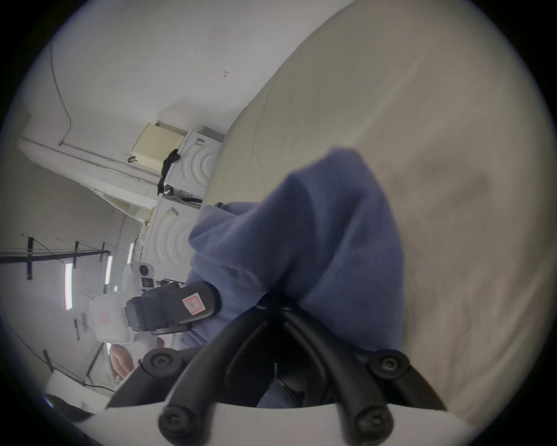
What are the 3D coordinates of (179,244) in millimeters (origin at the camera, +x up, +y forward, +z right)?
(-150, 1050, -720)

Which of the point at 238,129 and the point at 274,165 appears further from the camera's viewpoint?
the point at 238,129

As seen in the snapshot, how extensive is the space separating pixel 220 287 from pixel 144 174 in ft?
7.480

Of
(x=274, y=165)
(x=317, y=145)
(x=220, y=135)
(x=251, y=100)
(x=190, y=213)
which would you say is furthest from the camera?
(x=220, y=135)

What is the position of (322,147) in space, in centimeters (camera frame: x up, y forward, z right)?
(7.8, 15.4, 4.5)

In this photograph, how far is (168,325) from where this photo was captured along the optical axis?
0.115 m

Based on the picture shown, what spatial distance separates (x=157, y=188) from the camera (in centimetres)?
127.1

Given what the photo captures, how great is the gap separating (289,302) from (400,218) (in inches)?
3.22

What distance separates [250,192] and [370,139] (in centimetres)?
22.2

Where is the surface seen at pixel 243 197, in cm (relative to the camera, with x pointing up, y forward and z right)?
(5.2, 31.5, -6.9)

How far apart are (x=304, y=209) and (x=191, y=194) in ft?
4.224

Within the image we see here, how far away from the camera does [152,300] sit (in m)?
0.118

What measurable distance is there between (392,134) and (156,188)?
2.294 metres

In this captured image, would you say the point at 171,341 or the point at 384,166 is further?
the point at 171,341

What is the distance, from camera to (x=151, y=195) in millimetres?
1643

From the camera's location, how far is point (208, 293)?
13.8cm

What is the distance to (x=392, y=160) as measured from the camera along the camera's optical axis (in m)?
0.089

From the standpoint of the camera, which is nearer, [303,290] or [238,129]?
[303,290]

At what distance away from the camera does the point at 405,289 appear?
0.219 ft

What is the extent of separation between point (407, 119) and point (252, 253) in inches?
5.65

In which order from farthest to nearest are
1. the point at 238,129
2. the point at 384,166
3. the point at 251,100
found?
the point at 251,100 > the point at 238,129 > the point at 384,166

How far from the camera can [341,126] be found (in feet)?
0.452

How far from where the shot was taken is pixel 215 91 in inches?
35.66
